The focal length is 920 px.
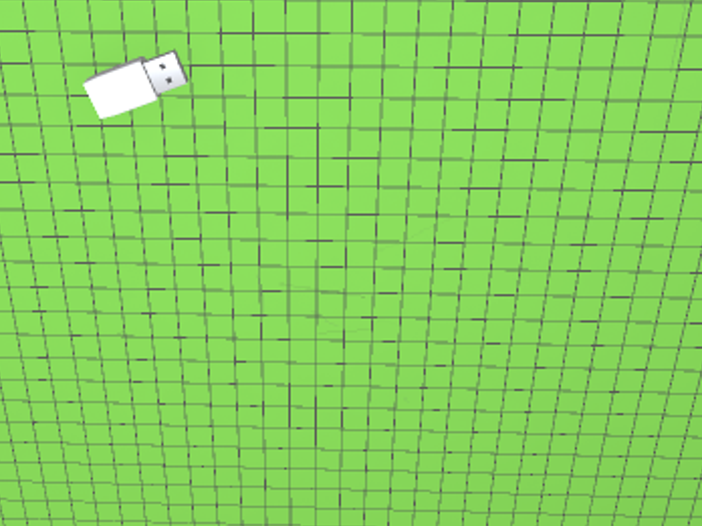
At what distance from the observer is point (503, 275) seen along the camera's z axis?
1.218 feet

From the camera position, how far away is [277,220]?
1.179ft

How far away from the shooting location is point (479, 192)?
0.355 meters

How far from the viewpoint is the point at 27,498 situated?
0.423 metres

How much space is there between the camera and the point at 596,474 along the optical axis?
0.418 m

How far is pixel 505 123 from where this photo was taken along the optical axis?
1.125 feet

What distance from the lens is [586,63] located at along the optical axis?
1.093 ft

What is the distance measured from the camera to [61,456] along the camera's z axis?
0.412m

